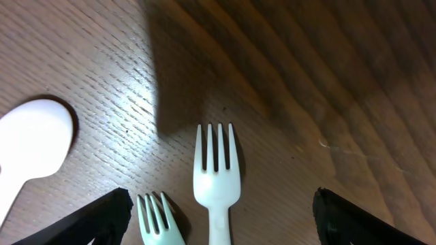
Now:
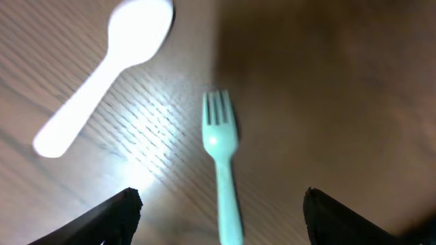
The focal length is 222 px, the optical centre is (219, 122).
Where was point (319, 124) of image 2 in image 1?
[278, 219]
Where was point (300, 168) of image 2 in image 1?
out of view
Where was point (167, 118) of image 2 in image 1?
hidden
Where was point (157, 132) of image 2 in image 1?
hidden
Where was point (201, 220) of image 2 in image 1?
out of view
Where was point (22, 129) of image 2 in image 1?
out of view
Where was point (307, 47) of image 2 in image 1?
[256, 152]
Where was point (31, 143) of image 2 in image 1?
out of view
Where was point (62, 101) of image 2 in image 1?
out of view
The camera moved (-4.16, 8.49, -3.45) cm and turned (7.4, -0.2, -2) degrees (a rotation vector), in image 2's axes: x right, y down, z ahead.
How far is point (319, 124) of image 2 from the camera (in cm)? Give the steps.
Match in image 1: (278, 219)
Lens distortion: small
With the camera's turn undone = (278, 219) rotated by (-7.4, 0.2, 2) degrees = (279, 258)
Disparity in y = 258 - 124 = 134 px
Pixels from centre = 258 - 122 = 136 px
Depth = (focal length * move down - pixels from centre * move ahead) / disparity = (222 * 8.49 - 136 * (-3.45)) / 134 = (1884.78 - (-469.2)) / 134 = 2353.98 / 134 = 17.6 cm
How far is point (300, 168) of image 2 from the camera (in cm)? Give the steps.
Match in image 1: out of view, so can't triangulate
Estimated depth: about 18.9 cm
